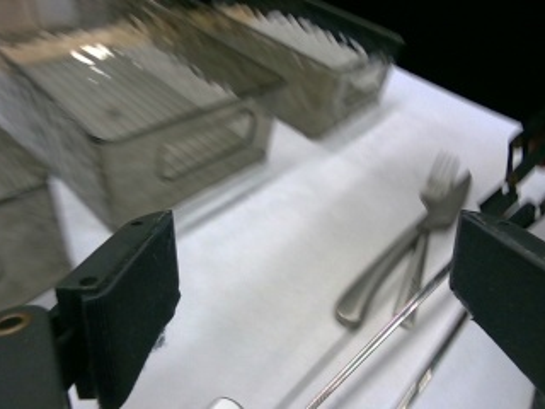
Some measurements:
Determine the additional camera distance of the fork seen at (x=441, y=188) over point (x=131, y=282). Report lengths in mm. Format: JSON
Answer:
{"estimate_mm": 271}
Determine the additional camera distance of point (x=239, y=328) over point (x=516, y=314). Report lengths in mm. Format: JSON
Answer:
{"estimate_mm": 138}
How far from the camera would you say the rod seen at (x=382, y=336) is (mm)? Format: JSON
Answer:
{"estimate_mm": 225}
